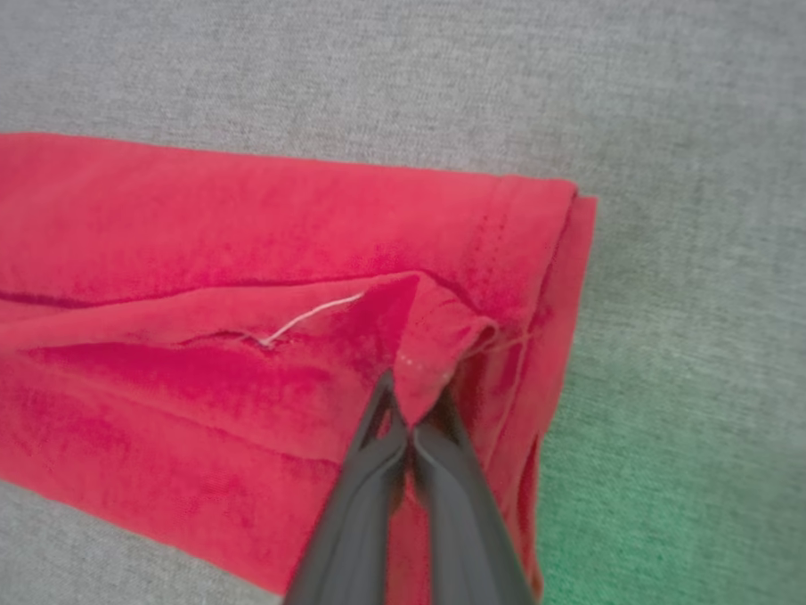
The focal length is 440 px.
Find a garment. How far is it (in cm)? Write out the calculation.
Location: (49, 235)
Edge pixels: (178, 546), (213, 152)
Apparent size = √((213 - 178)² + (546 - 152)²) = 396 px
Actual size ≈ 11.7 cm
Distance from the camera = focal length × actual size / apparent size = 440 × 11.7 / 396 = 13.0 cm
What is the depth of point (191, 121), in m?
0.14
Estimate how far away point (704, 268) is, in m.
0.10
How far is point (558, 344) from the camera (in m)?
0.10
